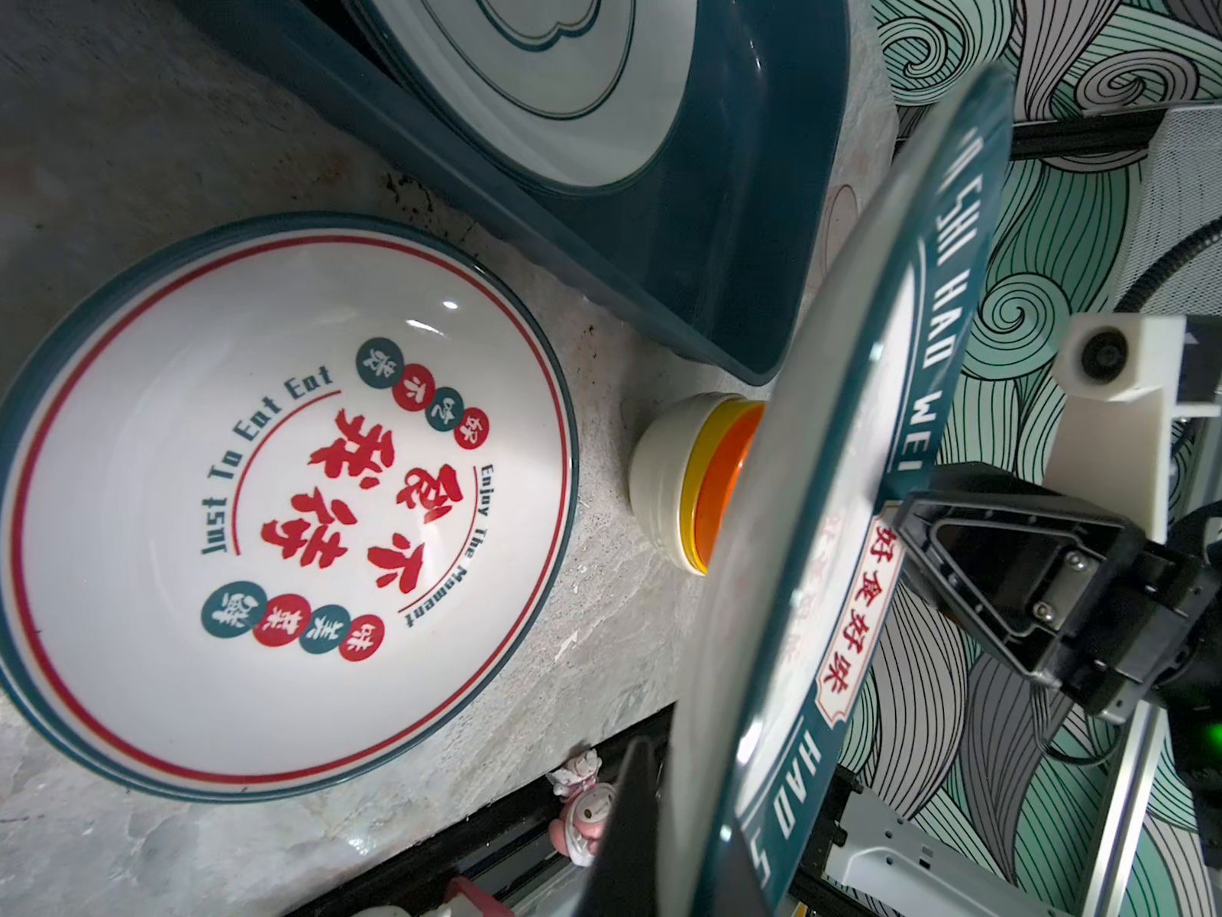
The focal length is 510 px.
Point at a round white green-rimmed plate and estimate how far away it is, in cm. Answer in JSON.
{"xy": [274, 488], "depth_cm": 18.0}
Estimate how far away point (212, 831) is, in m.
0.189
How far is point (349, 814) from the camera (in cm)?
23.2
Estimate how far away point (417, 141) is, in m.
0.135
